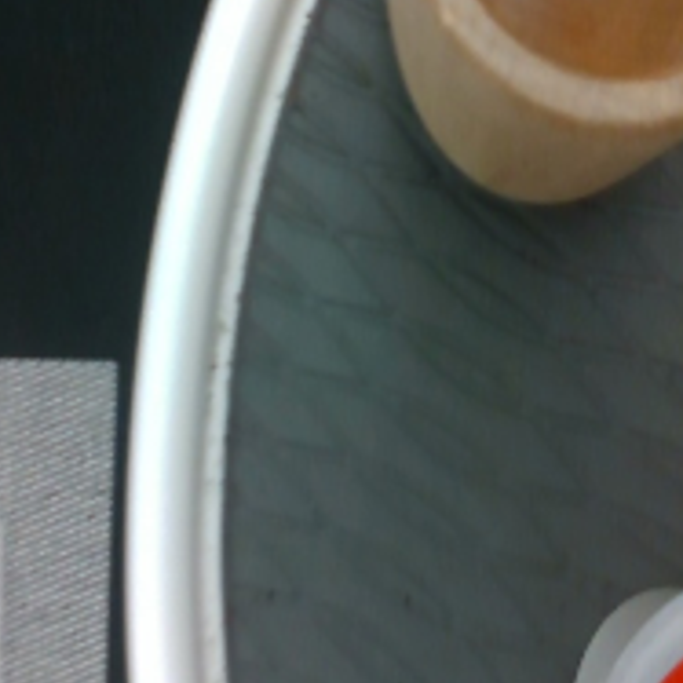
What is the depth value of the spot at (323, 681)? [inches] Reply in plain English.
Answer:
The spot at (323, 681) sits about 6.9 in away.
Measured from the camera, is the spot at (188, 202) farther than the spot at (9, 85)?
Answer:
No
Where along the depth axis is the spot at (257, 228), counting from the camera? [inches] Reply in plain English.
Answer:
The spot at (257, 228) sits about 7.0 in away.
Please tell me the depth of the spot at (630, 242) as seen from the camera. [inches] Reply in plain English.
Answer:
The spot at (630, 242) sits about 6.8 in away.
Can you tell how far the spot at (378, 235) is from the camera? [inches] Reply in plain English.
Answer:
It's about 7.0 in away.
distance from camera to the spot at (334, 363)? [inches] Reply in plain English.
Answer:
Approximately 7.0 in.
